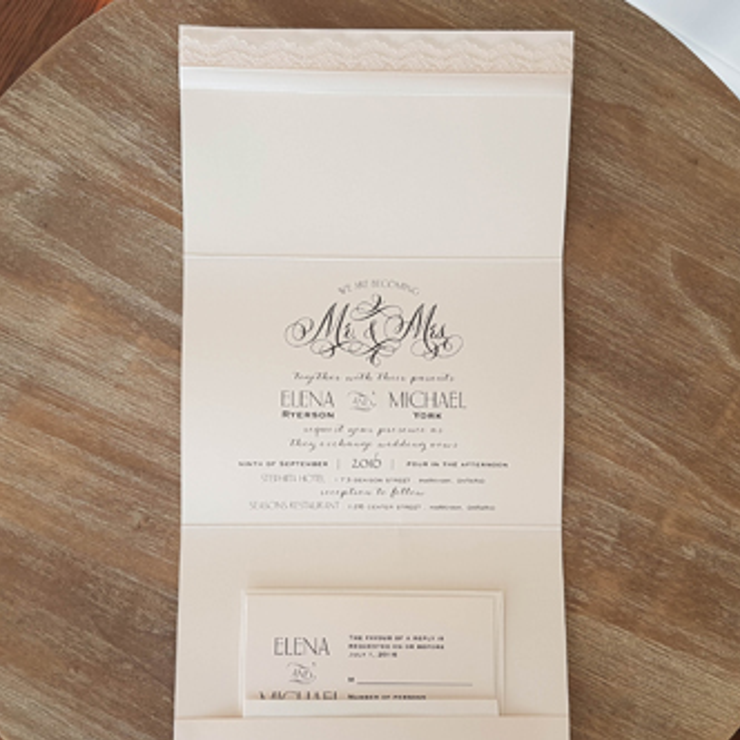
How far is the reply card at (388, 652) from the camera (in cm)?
40.1
